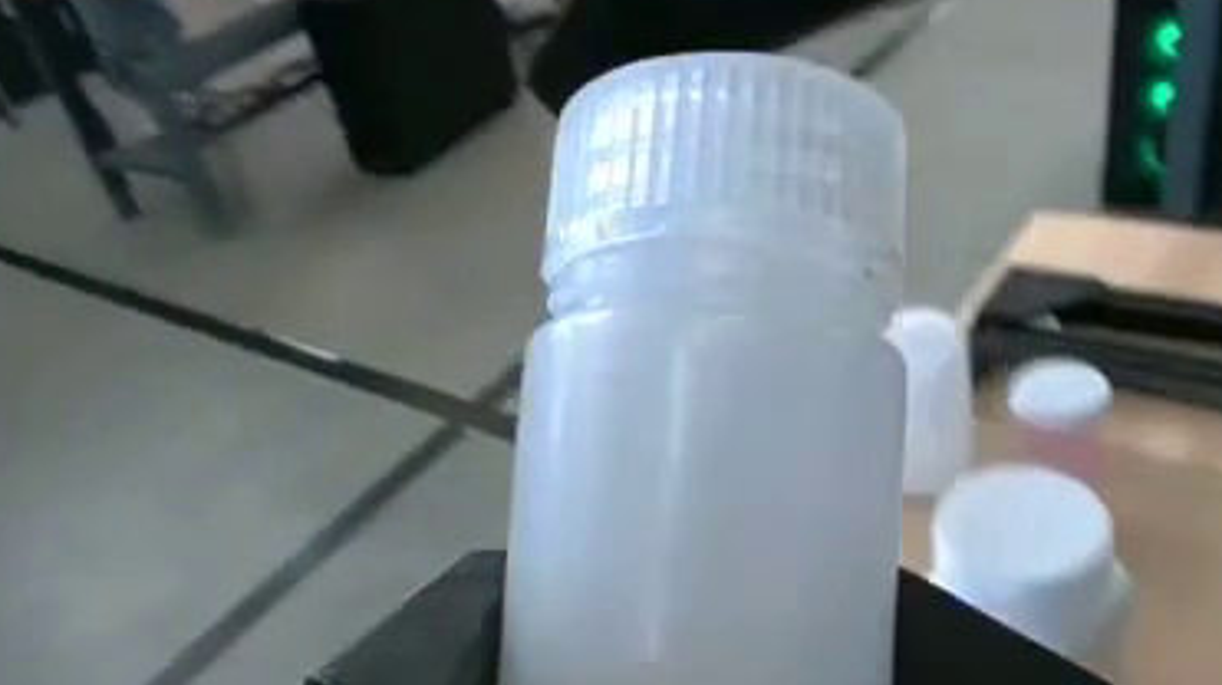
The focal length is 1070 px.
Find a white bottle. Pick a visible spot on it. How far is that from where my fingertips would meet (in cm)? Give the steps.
Where the fingertips would meet: pixel (692, 606), depth ≈ 11.0 cm
White bottle: pixel (709, 462), depth ≈ 8.4 cm
Forward = object depth - fingertip depth = 8.4 - 11.0 = -2.6 cm
Right of the fingertips ≈ -0.1 cm
Down from the fingertips ≈ -1.6 cm
Total distance = √(forward² + right² + down²) = √((-2.6)² + (-0.1)² + (-1.6)²) = 3.1 cm
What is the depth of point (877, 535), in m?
0.09
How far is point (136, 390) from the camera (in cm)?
260.2
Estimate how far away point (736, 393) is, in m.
0.09
